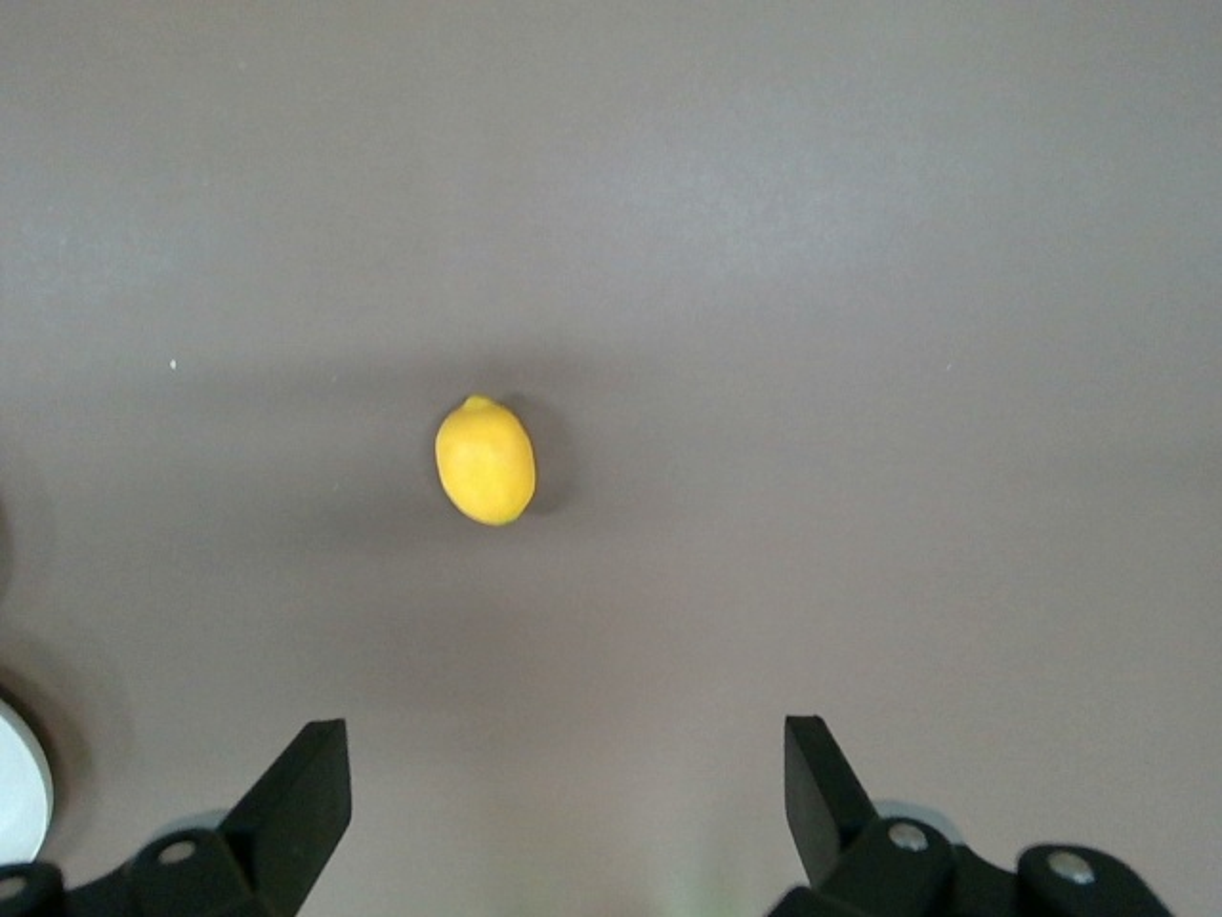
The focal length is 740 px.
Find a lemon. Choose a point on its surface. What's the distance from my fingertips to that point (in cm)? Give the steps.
Where the fingertips would meet: at (567, 730), depth ≈ 16.4 cm
Lemon: at (485, 457), depth ≈ 49.8 cm
Forward = object depth - fingertip depth = 49.8 - 16.4 = 33.4 cm
Right of the fingertips ≈ -7.7 cm
Down from the fingertips ≈ -6.2 cm
Straight-line distance = sqrt(forward^2 + right^2 + down^2) = sqrt(33.4^2 + (-7.7)^2 + (-6.2)^2) = 34.8 cm
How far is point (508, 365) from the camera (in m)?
0.537
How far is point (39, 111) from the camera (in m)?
0.498
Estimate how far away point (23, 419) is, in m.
0.549
